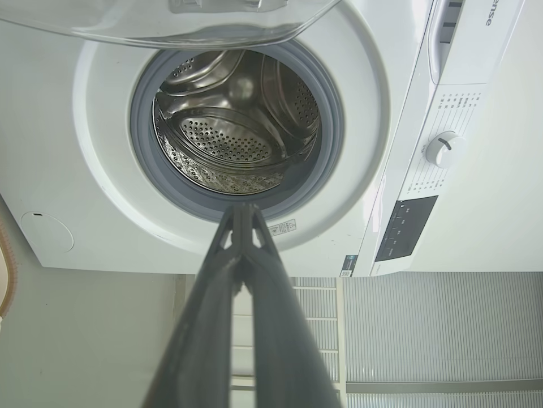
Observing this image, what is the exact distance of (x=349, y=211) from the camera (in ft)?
1.698

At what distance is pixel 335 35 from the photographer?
1.207ft

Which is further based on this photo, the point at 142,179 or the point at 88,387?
the point at 88,387

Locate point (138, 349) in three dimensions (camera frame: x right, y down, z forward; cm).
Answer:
(-58.6, 64.3, 118.6)

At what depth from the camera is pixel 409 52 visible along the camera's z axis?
1.213 feet

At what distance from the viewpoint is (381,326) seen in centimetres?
163.2

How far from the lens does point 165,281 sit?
1.522 meters

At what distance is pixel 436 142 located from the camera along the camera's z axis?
0.449 m

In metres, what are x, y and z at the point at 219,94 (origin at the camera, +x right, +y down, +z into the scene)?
(-0.148, -0.310, 0.767)

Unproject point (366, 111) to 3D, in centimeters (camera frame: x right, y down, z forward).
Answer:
(14.1, -13.9, 42.5)

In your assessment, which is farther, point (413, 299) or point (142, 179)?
point (413, 299)

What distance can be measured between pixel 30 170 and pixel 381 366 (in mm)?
1802

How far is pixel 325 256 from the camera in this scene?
0.582 meters

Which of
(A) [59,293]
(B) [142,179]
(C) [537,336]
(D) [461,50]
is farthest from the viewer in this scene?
(C) [537,336]

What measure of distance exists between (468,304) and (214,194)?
1.683 m

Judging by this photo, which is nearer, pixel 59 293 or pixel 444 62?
pixel 444 62

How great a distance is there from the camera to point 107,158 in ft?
1.481

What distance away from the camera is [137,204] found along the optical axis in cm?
51.0

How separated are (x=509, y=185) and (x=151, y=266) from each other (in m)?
0.737

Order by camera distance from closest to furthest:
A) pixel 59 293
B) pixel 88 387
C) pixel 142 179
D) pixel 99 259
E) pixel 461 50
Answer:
pixel 461 50
pixel 142 179
pixel 99 259
pixel 59 293
pixel 88 387

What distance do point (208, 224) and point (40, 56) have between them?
37.3 centimetres

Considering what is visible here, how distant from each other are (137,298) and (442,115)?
124.0cm

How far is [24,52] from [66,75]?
6.2 cm
